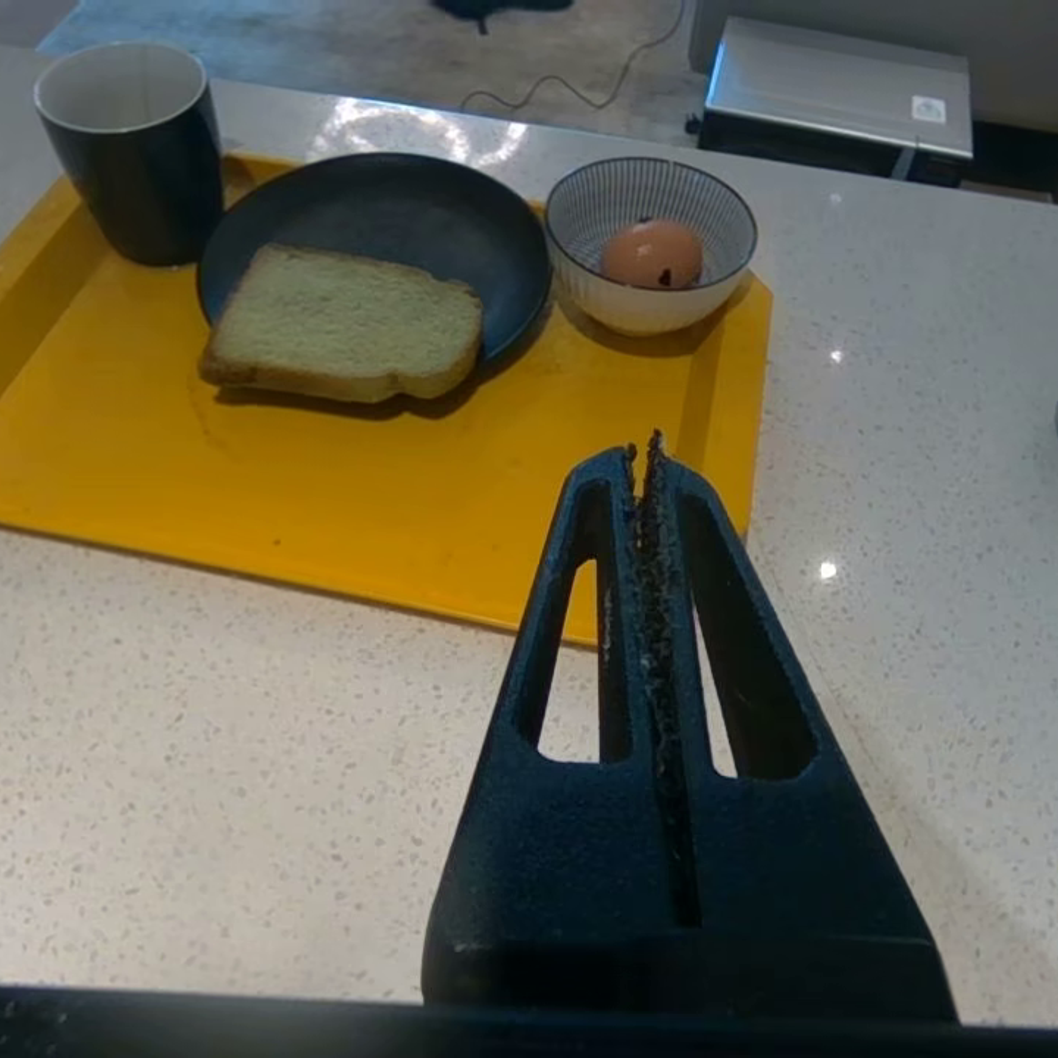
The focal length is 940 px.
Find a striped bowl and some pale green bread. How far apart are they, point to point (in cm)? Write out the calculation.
Striped bowl: at (620, 193), depth ≈ 54.0 cm
Pale green bread: at (346, 328), depth ≈ 49.2 cm
Gap across the image ≈ 17.3 cm
Depth gap = 54.0 - 49.2 = 4.8 cm
Total distance = √(gap across the image² + depth gap²) = √(17.3² + 4.8²) = 18.0 cm
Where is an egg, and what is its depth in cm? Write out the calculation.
Location: (653, 252)
Edge pixels: (604, 248), (702, 257)
Size in the image = √((702 - 604)² + (257 - 248)²) = 98 px
True size ≈ 5.5 cm
Depth = focal length × true size / size in the image = 940 × 5.5 / 98 = 52.8 cm
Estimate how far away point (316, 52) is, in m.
2.181
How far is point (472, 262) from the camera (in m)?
0.559
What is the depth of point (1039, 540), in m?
0.472
